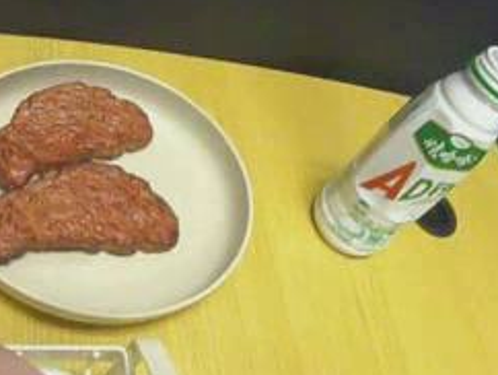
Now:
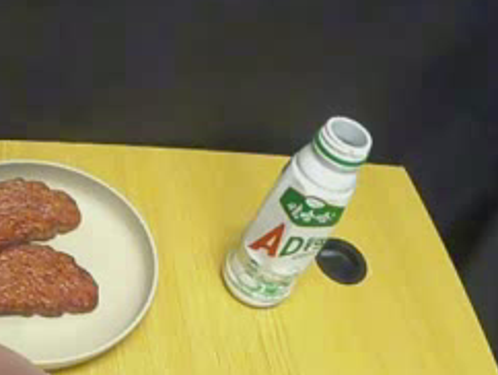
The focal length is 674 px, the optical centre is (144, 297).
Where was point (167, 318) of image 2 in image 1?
[257, 265]
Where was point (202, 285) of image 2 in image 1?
[292, 227]
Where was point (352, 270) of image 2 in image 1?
[443, 224]
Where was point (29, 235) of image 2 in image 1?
[93, 152]
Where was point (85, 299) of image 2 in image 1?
[163, 235]
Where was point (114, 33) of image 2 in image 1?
out of view
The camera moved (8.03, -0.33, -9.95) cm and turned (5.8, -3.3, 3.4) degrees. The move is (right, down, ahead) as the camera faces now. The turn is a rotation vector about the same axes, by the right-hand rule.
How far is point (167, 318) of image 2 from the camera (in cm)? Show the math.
Same point in image 1: (257, 265)
Lens distortion: small
With the camera's turn undone = (257, 265) rotated by (-5.8, 3.3, -3.4) degrees = (297, 325)
Shift in x = 297 - 167 = 130 px
Pixels from centre = 297 - 144 = 153 px
Depth = (focal length · move right - pixels from centre · move ahead) / shift = (674 · 8.03 - 153 · (-9.95)) / 130 = (5412.22 - (-1522.35)) / 130 = 6934.57 / 130 = 53.3 cm
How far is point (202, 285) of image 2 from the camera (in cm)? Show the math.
Same point in image 1: (292, 227)
Lens distortion: too large to triangulate
Depth ≈ 57.0 cm
